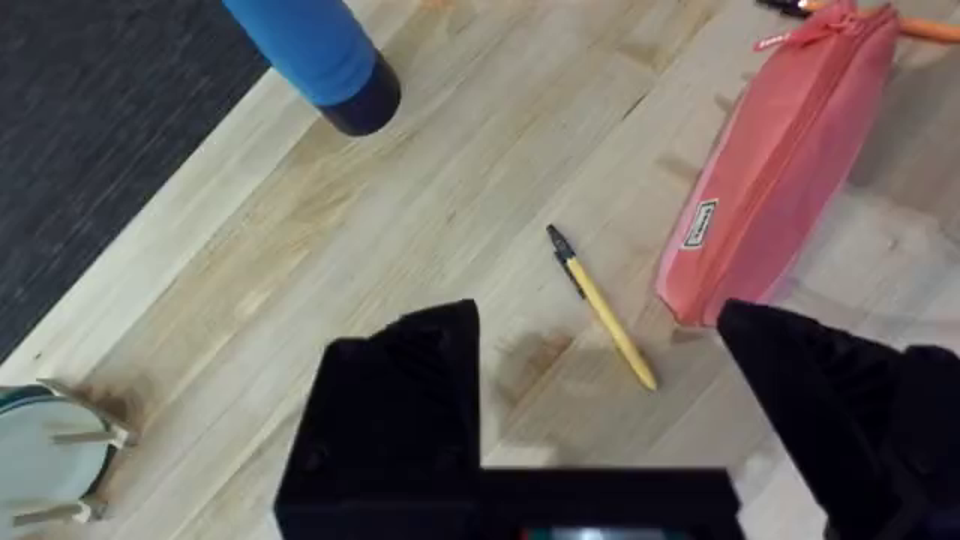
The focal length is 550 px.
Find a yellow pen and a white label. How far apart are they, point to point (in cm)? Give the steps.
Yellow pen: at (564, 254), depth ≈ 42.6 cm
White label: at (705, 209), depth ≈ 37.8 cm
Gap in the image plane ≈ 9.4 cm
Depth gap = 42.6 - 37.8 = 4.8 cm
Total distance = sqrt(gap in the image plane^2 + depth gap^2) = sqrt(9.4^2 + 4.8^2) = 10.6 cm
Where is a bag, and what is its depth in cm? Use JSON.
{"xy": [774, 173], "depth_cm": 34.0}
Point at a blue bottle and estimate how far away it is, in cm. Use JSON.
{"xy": [308, 35], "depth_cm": 38.5}
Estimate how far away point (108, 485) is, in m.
0.488
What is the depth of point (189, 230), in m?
0.529
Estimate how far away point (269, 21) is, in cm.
36.8
